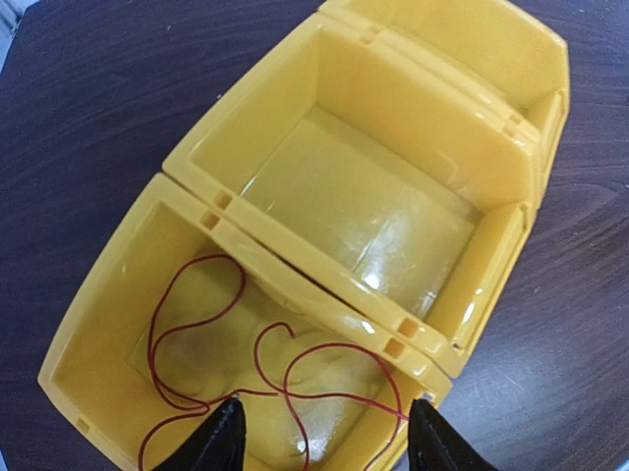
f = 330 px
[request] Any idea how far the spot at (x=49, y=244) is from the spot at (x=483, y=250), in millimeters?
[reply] 307 millimeters
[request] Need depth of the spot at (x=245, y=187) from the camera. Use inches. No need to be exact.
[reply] 8 inches
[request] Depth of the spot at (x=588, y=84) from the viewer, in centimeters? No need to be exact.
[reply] 26 centimeters
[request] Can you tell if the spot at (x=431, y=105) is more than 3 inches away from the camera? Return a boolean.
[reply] true
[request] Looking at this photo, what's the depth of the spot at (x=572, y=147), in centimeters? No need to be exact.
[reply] 24 centimeters
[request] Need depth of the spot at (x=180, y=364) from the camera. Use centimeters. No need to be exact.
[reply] 19 centimeters
